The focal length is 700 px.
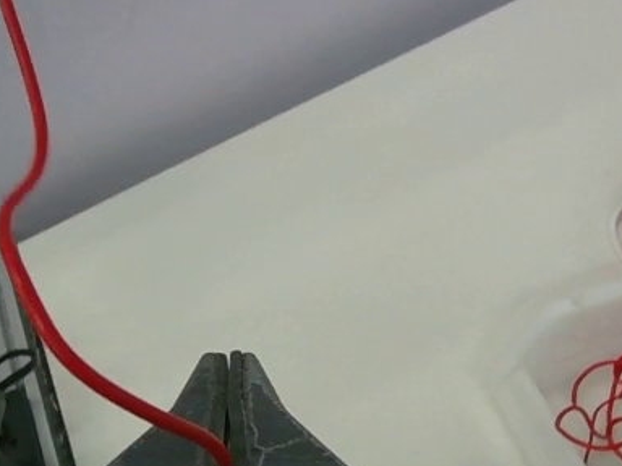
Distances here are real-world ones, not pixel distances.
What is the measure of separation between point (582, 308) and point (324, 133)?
327 mm

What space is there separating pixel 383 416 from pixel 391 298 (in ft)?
0.321

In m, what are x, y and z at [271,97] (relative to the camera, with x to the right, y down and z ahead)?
(-0.044, -0.141, 0.746)

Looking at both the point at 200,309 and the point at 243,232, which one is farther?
the point at 243,232

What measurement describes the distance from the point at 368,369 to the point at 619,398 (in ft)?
0.517

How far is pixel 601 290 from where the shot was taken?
1.371 feet

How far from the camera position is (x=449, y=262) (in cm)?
54.6

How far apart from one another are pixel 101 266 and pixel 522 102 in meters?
0.401

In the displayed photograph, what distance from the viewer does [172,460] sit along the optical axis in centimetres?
8.4

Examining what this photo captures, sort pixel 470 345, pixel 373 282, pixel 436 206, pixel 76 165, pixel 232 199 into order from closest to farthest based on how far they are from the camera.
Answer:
pixel 470 345
pixel 373 282
pixel 436 206
pixel 232 199
pixel 76 165

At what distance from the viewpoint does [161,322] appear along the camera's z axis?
558 mm

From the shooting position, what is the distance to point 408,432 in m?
0.457

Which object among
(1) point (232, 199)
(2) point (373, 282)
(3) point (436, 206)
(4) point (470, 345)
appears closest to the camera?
(4) point (470, 345)

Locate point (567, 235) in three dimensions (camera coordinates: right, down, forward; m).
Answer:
(0.188, 0.003, 0.543)

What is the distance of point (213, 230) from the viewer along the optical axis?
2.025ft

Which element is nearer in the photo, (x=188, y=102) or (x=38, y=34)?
(x=38, y=34)

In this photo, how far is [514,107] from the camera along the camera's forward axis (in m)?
0.649

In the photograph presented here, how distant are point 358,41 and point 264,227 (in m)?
0.260

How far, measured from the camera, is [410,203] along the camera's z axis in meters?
0.595

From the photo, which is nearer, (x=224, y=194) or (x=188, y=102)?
(x=224, y=194)

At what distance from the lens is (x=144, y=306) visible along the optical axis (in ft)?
1.879

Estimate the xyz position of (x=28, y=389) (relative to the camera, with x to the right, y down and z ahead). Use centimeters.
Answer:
(-22.7, 12.5, 53.4)

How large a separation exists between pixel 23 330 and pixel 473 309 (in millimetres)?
370
